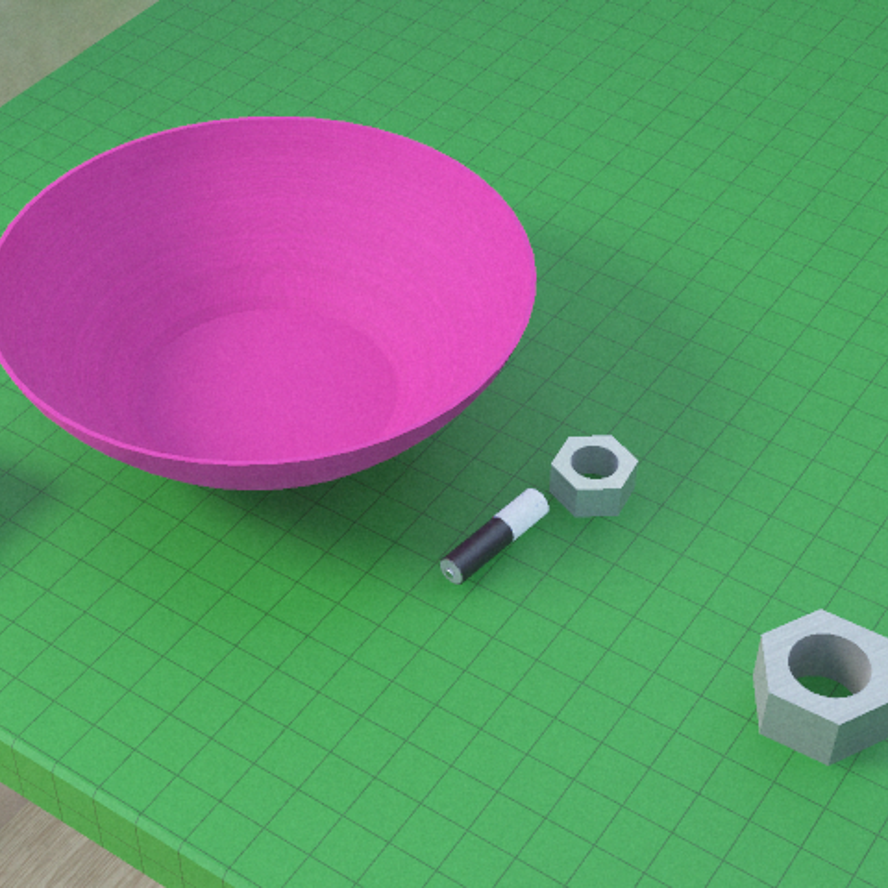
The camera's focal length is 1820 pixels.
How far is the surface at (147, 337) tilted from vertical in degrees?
49°.
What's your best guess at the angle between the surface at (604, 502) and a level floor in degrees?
90°.
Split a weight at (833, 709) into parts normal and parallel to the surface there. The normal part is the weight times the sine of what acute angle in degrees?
89°.
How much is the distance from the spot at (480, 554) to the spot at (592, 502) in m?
0.046 metres.
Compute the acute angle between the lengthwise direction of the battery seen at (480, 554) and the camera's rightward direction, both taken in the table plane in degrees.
48°.
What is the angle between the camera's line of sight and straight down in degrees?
46°.
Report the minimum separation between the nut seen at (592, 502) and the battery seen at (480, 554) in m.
0.008 metres.
